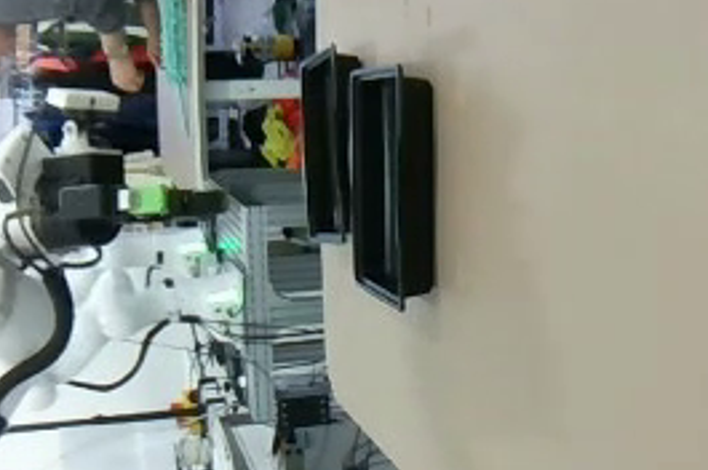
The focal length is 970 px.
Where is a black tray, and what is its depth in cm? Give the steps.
Location: (388, 100)
Opposite edges: (392, 68), (392, 303)
Size in the image = 303 - 68 = 235 px
Physical size ≈ 19.0 cm
Distance from the camera = focal length * physical size / size in the image = 970 * 19.0 / 235 = 78.4 cm
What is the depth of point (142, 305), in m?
2.641
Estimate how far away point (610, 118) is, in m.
0.493
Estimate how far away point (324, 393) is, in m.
2.750
